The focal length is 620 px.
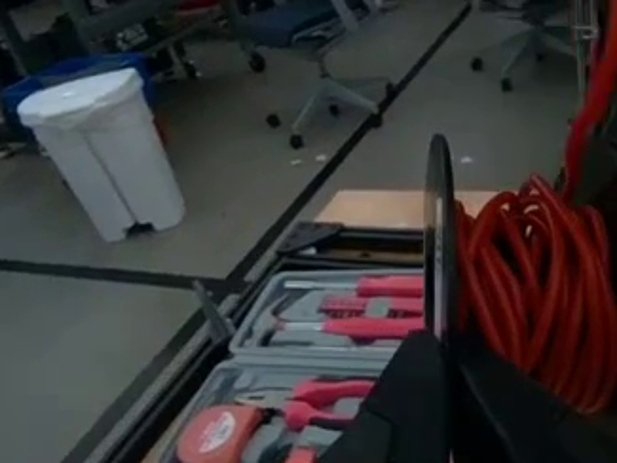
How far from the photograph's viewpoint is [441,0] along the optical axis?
4.544 m

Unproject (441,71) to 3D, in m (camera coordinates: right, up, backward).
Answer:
(0.740, 0.888, -3.370)

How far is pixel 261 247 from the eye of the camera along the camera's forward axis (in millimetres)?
2352

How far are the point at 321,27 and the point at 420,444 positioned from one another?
9.708 feet

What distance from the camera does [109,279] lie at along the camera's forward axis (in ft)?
8.159

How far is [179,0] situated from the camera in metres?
3.721

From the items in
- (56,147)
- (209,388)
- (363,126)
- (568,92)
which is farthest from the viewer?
(363,126)

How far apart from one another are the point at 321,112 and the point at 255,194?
0.816 m

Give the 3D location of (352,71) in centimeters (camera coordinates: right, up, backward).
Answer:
(27.2, 95.8, -371.9)

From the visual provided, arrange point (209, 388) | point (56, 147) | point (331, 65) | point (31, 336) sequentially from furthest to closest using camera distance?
point (331, 65), point (56, 147), point (31, 336), point (209, 388)

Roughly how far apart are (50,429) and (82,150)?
1.106 meters

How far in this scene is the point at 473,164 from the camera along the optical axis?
2.429 m

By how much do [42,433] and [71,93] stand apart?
128.0 cm

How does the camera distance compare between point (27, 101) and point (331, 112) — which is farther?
point (331, 112)

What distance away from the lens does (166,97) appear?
4299 millimetres

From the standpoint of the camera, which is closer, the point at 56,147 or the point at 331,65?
the point at 56,147

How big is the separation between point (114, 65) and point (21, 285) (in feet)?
3.378

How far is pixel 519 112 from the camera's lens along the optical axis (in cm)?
269.4

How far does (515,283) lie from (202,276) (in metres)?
2.228

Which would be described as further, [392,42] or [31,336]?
[392,42]

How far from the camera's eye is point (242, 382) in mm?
541

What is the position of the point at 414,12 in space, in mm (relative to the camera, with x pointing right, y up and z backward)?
(785, 1601, -4485)

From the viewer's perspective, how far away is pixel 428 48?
3.749 metres
